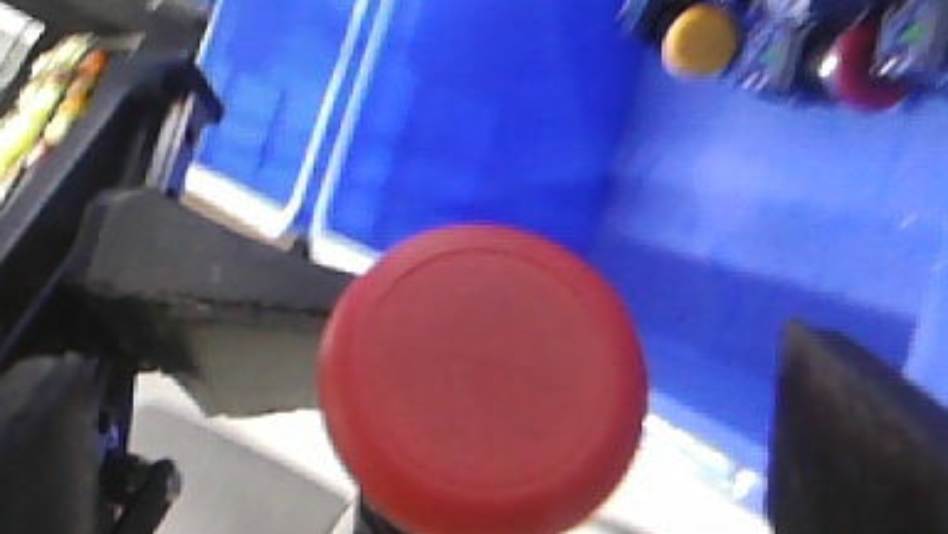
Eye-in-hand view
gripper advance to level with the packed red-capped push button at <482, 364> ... 1.4 cm
